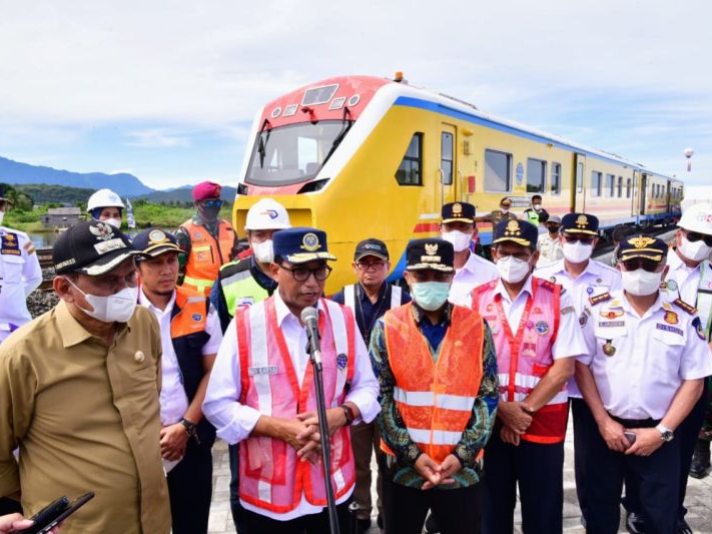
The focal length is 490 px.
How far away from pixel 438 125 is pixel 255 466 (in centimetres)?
630

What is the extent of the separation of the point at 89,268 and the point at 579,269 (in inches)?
139

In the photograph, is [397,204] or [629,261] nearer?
[629,261]

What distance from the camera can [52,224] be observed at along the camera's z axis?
26883 millimetres

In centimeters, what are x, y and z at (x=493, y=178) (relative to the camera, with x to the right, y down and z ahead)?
(249, -160, 886)

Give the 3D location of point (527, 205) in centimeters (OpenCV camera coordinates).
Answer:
(349, -125, 995)

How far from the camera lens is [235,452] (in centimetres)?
275

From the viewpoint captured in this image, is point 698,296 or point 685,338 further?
point 698,296

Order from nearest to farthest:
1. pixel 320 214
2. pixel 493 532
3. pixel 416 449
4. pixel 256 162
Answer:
pixel 416 449, pixel 493 532, pixel 320 214, pixel 256 162

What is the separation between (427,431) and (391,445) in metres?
0.18

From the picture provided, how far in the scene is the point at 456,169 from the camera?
779 cm

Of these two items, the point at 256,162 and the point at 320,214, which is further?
the point at 256,162

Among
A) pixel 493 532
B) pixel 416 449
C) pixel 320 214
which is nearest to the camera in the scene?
pixel 416 449

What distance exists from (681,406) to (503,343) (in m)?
0.93

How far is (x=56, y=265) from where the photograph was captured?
173 cm

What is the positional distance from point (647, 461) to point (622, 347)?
586 millimetres

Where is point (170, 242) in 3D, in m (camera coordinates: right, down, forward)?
(-0.99, -0.13, 2.64)

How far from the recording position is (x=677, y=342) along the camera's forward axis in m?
2.46

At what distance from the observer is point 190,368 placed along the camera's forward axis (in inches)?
97.0

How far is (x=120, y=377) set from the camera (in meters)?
1.81

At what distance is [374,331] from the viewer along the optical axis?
241 centimetres

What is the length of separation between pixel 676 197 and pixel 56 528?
34667 millimetres

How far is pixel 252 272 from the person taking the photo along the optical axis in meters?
3.31
